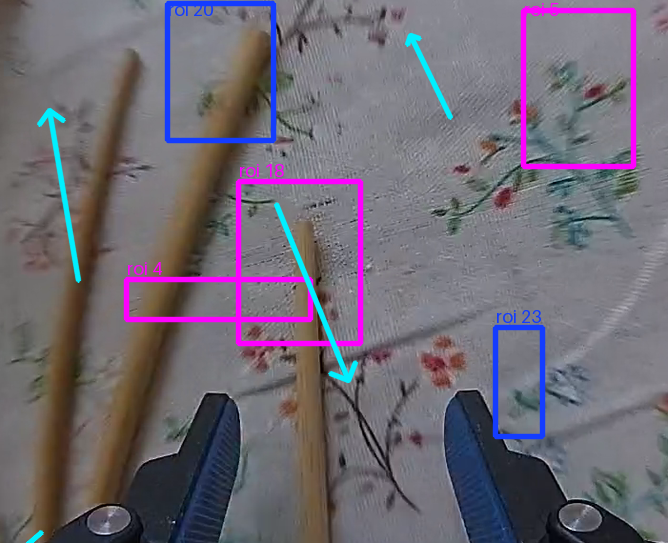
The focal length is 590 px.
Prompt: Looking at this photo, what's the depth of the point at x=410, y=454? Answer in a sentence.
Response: By my estimate, the point at x=410, y=454 is 138 mm from the camera.

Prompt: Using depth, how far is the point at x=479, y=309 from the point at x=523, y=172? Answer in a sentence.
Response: The distance separating the point at x=479, y=309 and the point at x=523, y=172 is roughly 35 mm.

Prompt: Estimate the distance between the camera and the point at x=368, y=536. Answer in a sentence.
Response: The depth of the point at x=368, y=536 is 138 mm.

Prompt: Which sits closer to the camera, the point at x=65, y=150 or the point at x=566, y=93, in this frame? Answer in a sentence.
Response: Looking at the point at x=65, y=150 and the point at x=566, y=93, the camera sits closer to the point at x=566, y=93.

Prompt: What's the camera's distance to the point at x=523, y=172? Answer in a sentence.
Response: The point at x=523, y=172 is at a depth of 139 mm.

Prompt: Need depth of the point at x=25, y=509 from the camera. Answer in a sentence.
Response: By my estimate, the point at x=25, y=509 is 164 mm from the camera.

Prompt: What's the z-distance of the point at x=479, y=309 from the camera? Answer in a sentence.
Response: The depth at the point at x=479, y=309 is 138 mm.

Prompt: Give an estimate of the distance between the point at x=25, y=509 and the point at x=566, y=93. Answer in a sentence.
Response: The segment joining the point at x=25, y=509 and the point at x=566, y=93 has a length of 206 mm.

